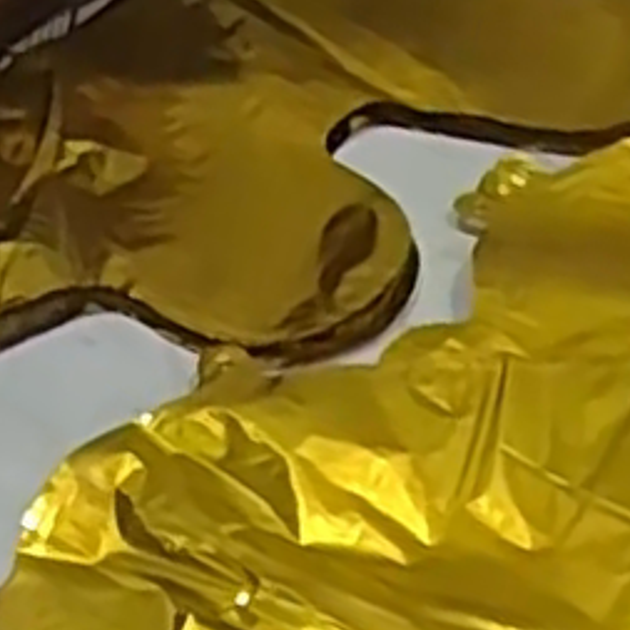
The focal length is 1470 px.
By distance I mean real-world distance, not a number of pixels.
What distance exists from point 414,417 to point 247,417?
0.047m

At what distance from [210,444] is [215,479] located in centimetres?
1.2

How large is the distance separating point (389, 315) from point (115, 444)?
3.99 inches

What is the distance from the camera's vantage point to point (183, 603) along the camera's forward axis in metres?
0.380

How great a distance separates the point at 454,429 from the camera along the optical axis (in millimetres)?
417

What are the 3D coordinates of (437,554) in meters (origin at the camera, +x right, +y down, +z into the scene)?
(0.031, 0.062, 0.393)

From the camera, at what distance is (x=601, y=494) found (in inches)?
15.73

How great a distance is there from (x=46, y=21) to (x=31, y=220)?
141 mm

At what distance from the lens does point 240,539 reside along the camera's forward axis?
0.393 m

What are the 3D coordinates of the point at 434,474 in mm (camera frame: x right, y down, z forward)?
(32, 43, 409)

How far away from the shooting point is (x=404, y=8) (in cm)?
65.8

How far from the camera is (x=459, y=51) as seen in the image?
659 mm

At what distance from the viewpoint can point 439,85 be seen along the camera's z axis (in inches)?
22.03

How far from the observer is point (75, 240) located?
50.0 cm

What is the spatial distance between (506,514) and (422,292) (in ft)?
0.308

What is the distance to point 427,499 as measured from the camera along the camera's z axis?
0.405 metres

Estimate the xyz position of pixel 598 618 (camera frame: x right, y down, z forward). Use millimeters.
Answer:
(69, 74, 374)
